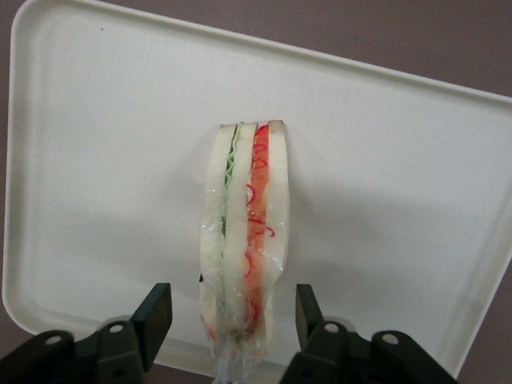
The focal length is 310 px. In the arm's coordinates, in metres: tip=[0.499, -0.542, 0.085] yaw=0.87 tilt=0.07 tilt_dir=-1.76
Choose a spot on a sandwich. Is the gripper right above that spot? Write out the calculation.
Sandwich: pixel (244, 240)
Spot straight below the gripper: (235, 295)
Gap right in the picture ≈ 0.005 m
Gap up in the picture ≈ 0.028 m
Picture right, in the arm's axes = (cos(yaw), sin(yaw)) = (cos(0.87), sin(0.87)) = (0.645, 0.764)
Picture up, in the arm's axes = (-sin(yaw), cos(yaw)) = (-0.764, 0.645)
Move = gap right × picture right + gap up × picture up = 0.005 × (0.645, 0.764) + 0.028 × (-0.764, 0.645) = (-0.018, 0.022) m
Goal = tip + move = (0.499, -0.542) + (-0.018, 0.022) = (0.481, -0.520) m
Length of the move = √((-0.018)² + 0.022²) = 0.028 m
Lined up (within 0.02 m)? 0.028 ≥ 0.02, so no
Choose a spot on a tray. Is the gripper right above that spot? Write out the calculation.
Tray: pixel (96, 120)
Spot straight below the gripper: (235, 295)
Gap right in the picture ≈ -0.112 m
Gap up in the picture ≈ 0.095 m
Picture right, in the arm's axes = (cos(yaw), sin(yaw)) = (cos(0.87), sin(0.87)) = (0.645, 0.764)
Picture up, in the arm's axes = (-sin(yaw), cos(yaw)) = (-0.764, 0.645)
Move = gap right × picture right + gap up × picture up = -0.112 × (0.645, 0.764) + 0.095 × (-0.764, 0.645) = (-0.145, -0.024) m
Goal = tip + move = (0.499, -0.542) + (-0.145, -0.024) = (0.354, -0.566) m
Length of the move = √((-0.145)² + (-0.024)²) = 0.147 m
Lined up (within 0.02 m)? 0.147 ≥ 0.02, so no
